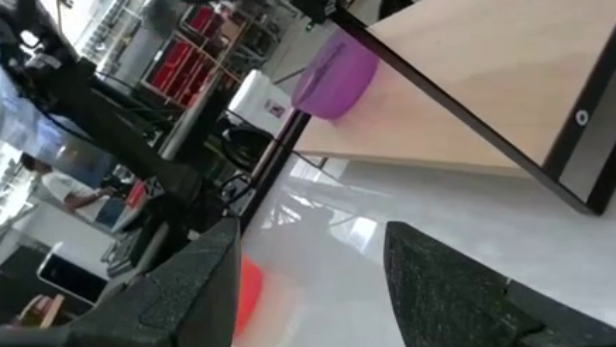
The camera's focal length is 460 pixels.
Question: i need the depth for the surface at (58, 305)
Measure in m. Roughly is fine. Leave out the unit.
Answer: 2.59

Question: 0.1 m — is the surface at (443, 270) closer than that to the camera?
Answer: yes

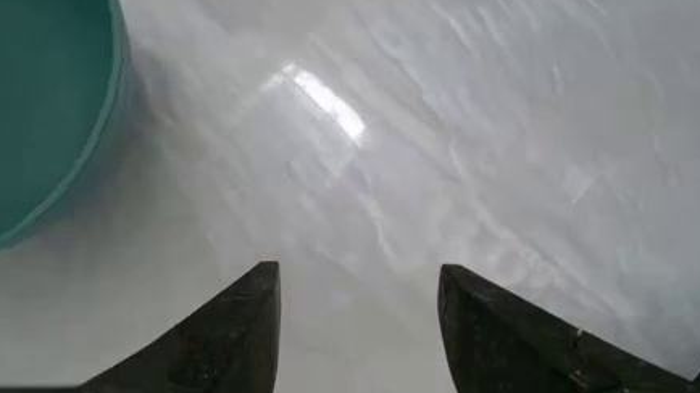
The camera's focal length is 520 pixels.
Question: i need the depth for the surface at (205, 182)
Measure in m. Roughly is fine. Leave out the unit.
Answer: 0.25

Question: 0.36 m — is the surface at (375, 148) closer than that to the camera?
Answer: yes

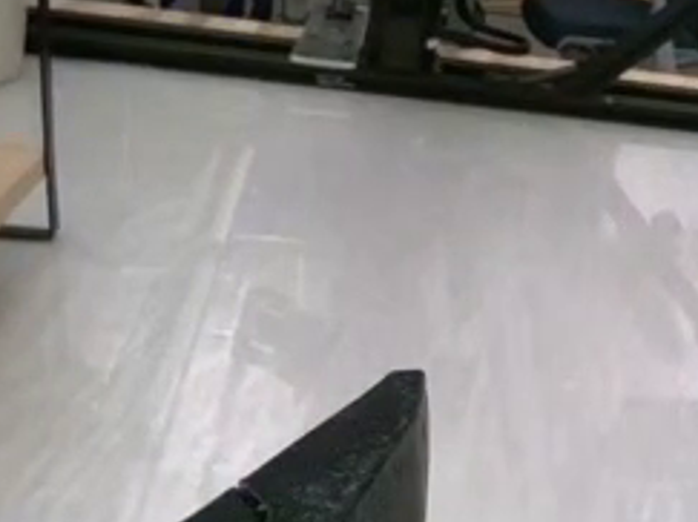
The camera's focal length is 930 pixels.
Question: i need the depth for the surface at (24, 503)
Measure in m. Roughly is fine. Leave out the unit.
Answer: 0.31

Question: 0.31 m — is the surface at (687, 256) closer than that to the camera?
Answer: no

